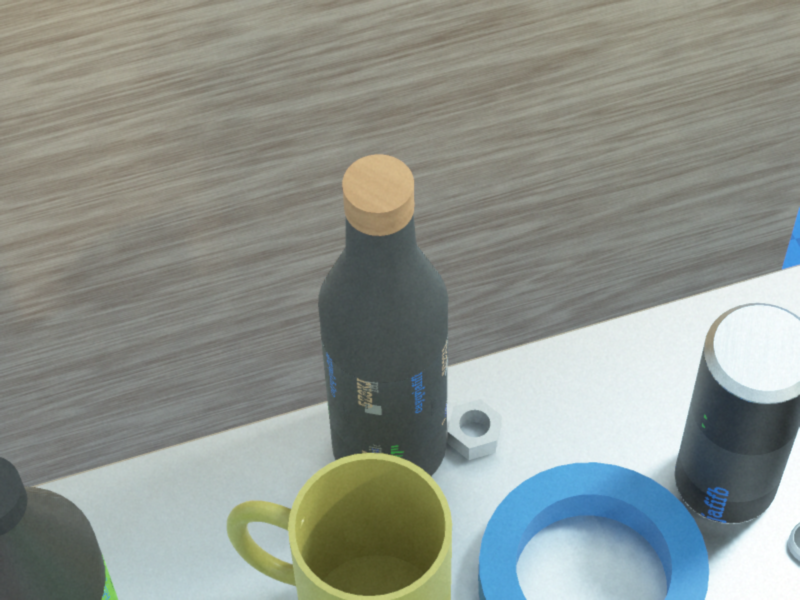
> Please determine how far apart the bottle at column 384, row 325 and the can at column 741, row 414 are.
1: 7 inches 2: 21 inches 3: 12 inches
1
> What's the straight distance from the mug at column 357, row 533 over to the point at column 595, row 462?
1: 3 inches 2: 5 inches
2
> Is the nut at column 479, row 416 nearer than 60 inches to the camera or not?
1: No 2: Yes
2
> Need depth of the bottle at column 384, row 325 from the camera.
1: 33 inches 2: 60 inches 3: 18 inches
1
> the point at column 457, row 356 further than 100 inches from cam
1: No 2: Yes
1
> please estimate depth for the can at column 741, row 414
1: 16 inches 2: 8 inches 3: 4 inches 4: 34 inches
4
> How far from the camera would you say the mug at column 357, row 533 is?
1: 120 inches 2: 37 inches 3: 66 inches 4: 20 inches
2
